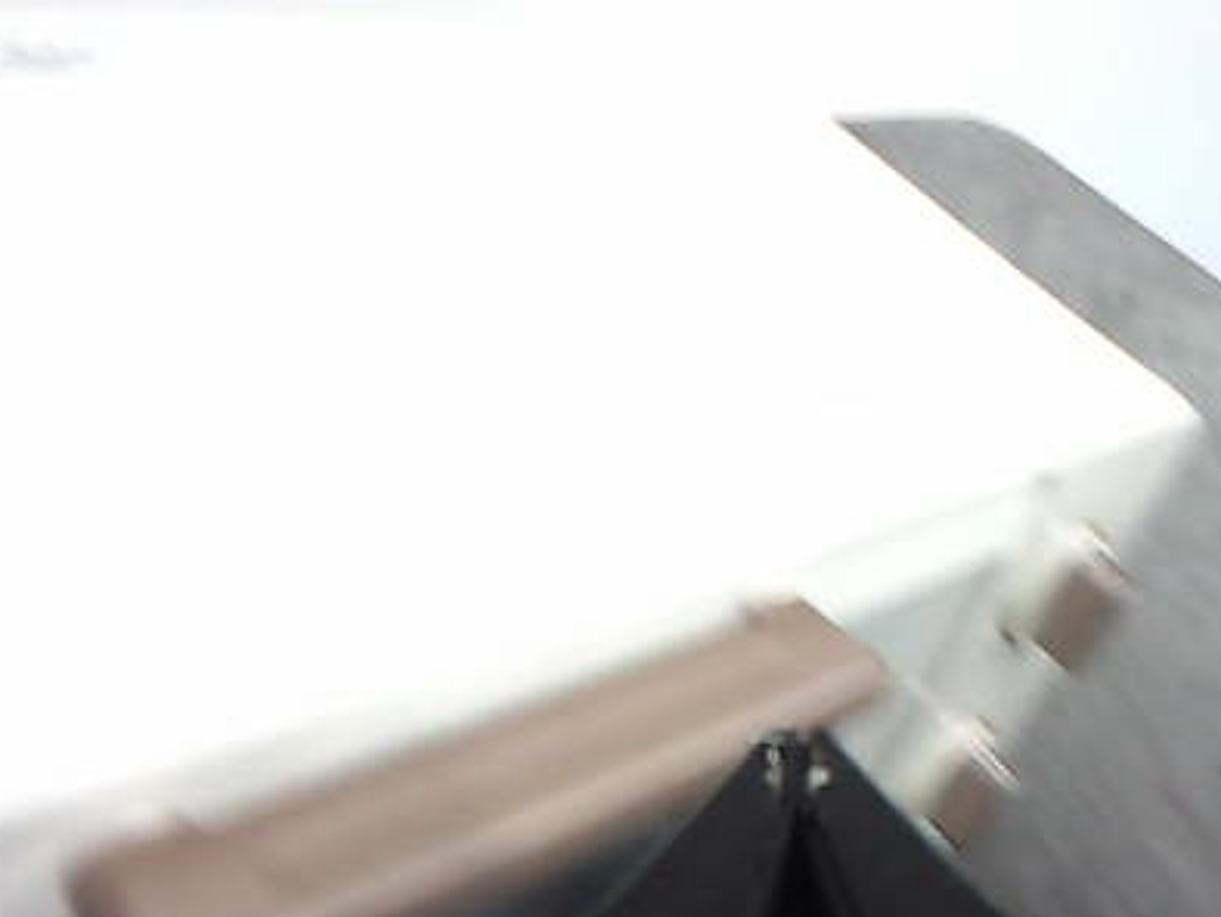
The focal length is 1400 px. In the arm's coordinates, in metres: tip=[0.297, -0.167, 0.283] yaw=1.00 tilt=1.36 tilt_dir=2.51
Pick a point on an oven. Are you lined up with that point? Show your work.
Oven: pixel (336, 401)
Where the gripper would land if it went straight down: below the image
Gap right in the image ≈ -0.071 m
Gap up in the image ≈ 0.137 m
Image right, in the arm's axes = (cos(yaw), sin(yaw)) = (cos(1.00), sin(1.00)) = (0.540, 0.841)
Image up, in the arm's axes = (-sin(yaw), cos(yaw)) = (-0.841, 0.540)
Move = gap right · image right + gap up · image up = -0.071 · (0.540, 0.841) + 0.137 · (-0.841, 0.540) = (-0.154, 0.014) m
New position = tip + move = (0.297, -0.167) + (-0.154, 0.014) = (0.143, -0.153) m
Length of the move = √((-0.154)² + 0.014²) = 0.155 m
Lined up (within 0.02 m)? 0.155 ≥ 0.02, so no
